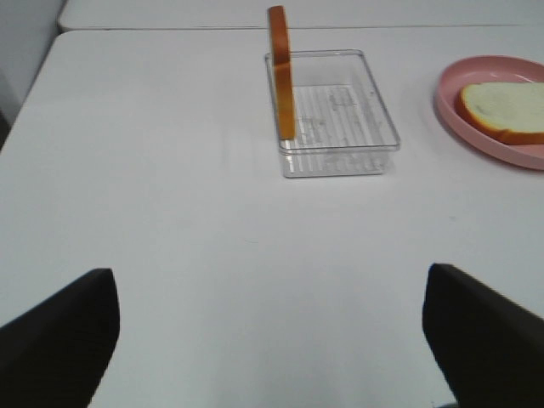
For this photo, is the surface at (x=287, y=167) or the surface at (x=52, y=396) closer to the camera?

the surface at (x=52, y=396)

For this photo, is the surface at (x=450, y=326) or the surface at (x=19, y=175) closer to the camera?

the surface at (x=450, y=326)

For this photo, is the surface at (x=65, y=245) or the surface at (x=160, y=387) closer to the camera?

the surface at (x=160, y=387)

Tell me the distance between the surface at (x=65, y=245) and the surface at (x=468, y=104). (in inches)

~19.4 inches

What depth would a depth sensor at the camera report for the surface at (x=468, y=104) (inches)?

~21.0 inches

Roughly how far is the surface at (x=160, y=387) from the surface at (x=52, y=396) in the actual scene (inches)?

~10.7 inches

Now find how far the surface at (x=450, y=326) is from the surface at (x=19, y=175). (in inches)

~19.3 inches

